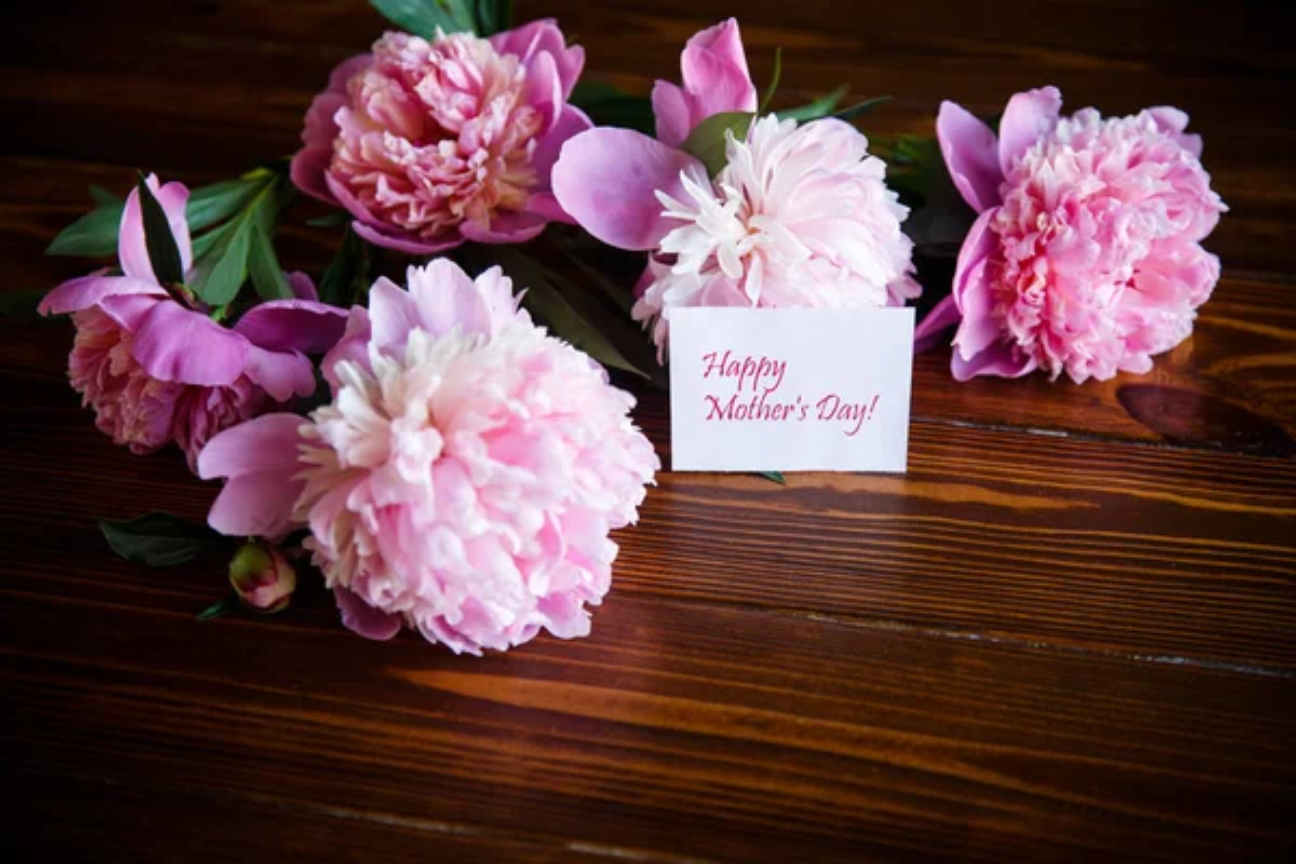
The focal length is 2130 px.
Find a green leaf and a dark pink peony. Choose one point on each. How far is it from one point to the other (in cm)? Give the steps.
Green leaf: at (573, 314), depth ≈ 82.8 cm
Dark pink peony: at (1074, 238), depth ≈ 80.3 cm
Offset in the image plane ≈ 19.2 cm
Depth offset = 82.8 - 80.3 = 2.5 cm
Straight-line distance = √(offset in the image plane² + depth offset²) = √(19.2² + 2.5²) = 19.4 cm
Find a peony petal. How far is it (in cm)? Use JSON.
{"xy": [621, 184], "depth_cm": 79.6}
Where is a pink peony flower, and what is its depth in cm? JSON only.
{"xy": [446, 467], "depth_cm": 69.7}
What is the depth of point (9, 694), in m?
0.76
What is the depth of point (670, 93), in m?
0.80
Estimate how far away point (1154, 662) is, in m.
0.76
